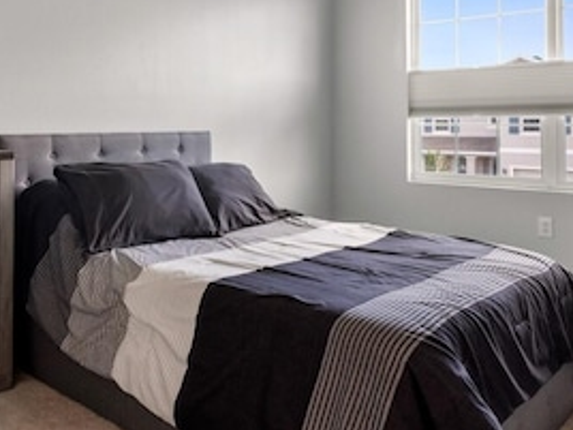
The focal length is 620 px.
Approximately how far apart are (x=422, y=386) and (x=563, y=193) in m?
3.10

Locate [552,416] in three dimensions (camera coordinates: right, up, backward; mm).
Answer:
(855, -656, -2433)

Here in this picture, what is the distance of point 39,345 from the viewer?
2.48 m

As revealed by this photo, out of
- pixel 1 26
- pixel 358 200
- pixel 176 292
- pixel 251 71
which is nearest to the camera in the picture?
pixel 176 292

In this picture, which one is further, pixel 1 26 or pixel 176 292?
pixel 1 26

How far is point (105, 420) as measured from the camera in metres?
2.25

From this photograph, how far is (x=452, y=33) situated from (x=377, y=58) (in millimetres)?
539

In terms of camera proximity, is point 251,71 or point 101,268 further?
point 251,71

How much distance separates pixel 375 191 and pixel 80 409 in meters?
3.15

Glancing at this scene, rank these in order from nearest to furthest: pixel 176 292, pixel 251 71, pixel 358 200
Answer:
pixel 176 292 → pixel 251 71 → pixel 358 200

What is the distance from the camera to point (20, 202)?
257 cm

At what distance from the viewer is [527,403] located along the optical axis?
217cm

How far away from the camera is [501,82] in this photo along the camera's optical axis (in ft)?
14.5

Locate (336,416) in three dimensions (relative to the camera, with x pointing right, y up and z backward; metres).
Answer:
(0.10, -0.48, -1.64)

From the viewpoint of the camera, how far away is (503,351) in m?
1.97

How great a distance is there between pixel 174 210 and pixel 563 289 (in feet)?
4.84

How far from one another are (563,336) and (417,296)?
2.25 feet

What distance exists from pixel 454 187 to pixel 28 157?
3046 millimetres

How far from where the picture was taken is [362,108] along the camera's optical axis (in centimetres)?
496

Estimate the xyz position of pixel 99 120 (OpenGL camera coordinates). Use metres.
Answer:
(-1.02, 0.51, -3.19)

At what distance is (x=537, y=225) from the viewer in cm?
443

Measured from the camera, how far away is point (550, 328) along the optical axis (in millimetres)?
2314
